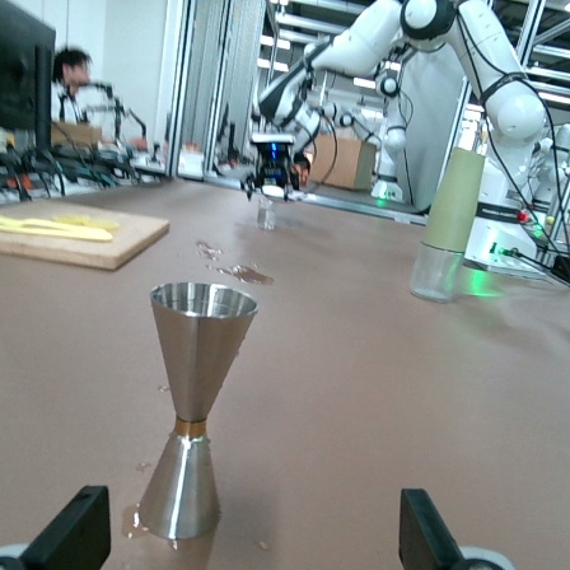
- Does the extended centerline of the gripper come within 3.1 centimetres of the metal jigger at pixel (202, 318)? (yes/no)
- No
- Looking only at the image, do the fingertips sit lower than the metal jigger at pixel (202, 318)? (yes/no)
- Yes.
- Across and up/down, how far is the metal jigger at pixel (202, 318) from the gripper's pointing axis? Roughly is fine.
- Shift 2 centimetres left and 6 centimetres up.
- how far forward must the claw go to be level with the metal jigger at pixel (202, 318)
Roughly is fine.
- 3 centimetres more.
